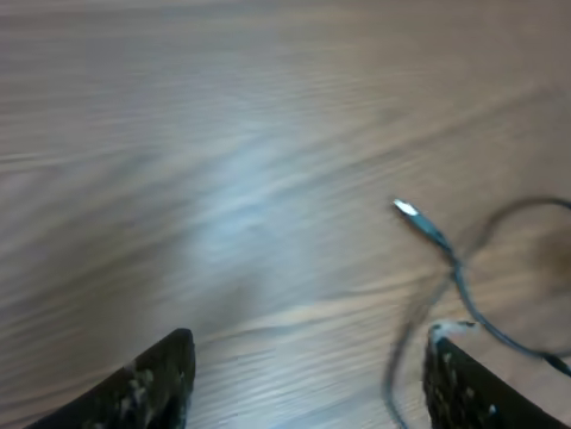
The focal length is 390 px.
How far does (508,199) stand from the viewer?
0.313 metres

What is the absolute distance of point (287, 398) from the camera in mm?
259

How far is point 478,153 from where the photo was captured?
0.308 meters

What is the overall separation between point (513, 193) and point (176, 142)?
0.272 m

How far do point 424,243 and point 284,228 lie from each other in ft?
0.363

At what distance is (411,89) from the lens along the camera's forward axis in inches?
11.65

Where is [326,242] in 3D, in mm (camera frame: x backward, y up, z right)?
(-272, -20, 30)

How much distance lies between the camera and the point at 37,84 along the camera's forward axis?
236 mm

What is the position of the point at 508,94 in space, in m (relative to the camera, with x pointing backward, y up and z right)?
(-0.319, 0.104, 0.194)

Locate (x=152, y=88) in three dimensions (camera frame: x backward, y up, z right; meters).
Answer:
(-0.251, 0.079, -0.083)

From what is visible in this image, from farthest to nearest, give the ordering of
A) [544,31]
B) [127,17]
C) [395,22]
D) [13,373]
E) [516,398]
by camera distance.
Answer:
[544,31]
[395,22]
[127,17]
[13,373]
[516,398]

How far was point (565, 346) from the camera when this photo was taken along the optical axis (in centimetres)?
31.9

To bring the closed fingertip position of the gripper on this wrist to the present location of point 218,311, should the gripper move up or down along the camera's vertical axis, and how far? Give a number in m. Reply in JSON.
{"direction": "down", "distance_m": 0.028}

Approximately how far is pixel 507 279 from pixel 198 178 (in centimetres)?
25.9

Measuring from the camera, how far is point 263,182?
26.4 cm

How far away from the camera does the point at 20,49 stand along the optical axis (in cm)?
23.5

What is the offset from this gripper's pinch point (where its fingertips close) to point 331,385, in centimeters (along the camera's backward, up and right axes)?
(-17.1, -8.5, 2.6)

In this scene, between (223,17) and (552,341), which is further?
(552,341)

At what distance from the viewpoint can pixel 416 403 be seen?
281mm

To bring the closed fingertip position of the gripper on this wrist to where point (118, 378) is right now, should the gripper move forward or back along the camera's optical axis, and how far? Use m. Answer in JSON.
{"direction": "back", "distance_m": 0.025}

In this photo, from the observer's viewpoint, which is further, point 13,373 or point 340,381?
point 340,381

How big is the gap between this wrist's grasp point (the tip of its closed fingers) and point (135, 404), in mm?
43

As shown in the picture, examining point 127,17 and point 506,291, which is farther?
point 506,291

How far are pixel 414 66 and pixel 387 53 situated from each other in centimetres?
2.5

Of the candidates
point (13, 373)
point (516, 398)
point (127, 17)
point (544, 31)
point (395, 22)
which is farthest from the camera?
point (544, 31)

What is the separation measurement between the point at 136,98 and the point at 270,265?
13.6cm

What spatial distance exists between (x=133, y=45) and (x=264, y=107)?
8.9cm
